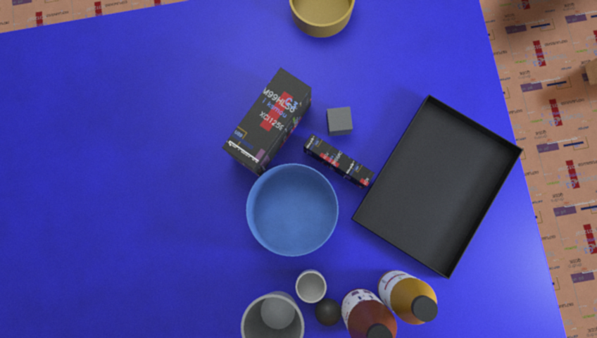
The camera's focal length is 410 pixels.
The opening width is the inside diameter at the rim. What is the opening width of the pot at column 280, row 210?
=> approximately 0.14 m
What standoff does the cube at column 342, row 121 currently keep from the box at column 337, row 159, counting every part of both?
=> approximately 0.02 m
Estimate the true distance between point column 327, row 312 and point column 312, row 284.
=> approximately 0.06 m
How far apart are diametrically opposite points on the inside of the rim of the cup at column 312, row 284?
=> approximately 0.04 m
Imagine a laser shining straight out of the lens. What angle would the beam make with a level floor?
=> approximately 82°
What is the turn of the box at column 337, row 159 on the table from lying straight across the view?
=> approximately 33°
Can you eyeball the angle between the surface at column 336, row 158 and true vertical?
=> approximately 90°
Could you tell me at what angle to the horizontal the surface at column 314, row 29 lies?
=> approximately 88°
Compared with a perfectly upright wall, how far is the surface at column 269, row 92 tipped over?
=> approximately 90°
